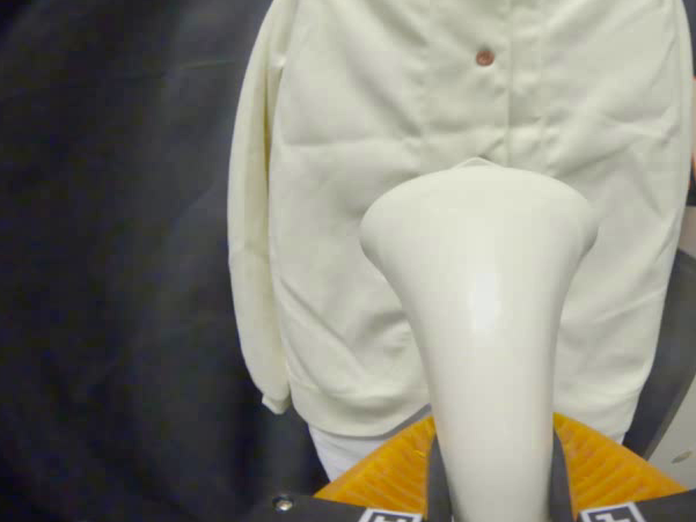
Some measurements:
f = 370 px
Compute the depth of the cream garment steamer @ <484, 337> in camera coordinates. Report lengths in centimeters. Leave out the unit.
10.3
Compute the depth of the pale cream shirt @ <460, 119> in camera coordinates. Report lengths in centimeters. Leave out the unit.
24.0
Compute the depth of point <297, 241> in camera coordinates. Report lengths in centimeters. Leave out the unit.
29.4
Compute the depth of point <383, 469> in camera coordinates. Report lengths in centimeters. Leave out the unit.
9.9
